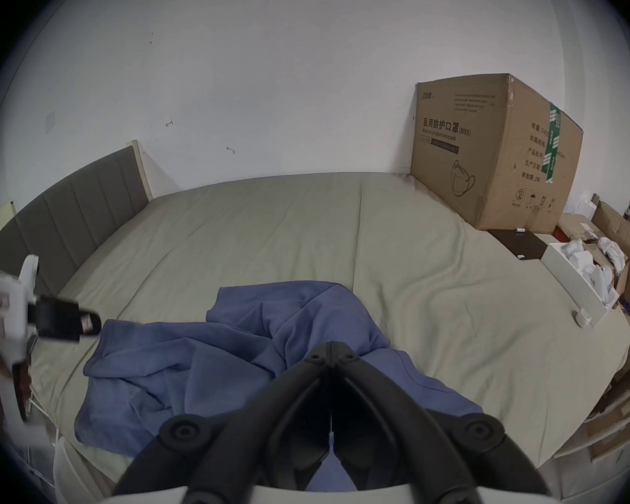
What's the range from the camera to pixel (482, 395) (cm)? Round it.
18 cm

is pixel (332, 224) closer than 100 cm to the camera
yes

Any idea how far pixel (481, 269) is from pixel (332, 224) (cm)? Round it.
39 cm

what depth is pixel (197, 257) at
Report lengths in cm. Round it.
47 cm

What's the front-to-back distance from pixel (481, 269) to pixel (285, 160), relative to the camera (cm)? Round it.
61 cm

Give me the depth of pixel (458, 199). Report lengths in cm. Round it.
62 cm

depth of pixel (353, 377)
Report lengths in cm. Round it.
7 cm

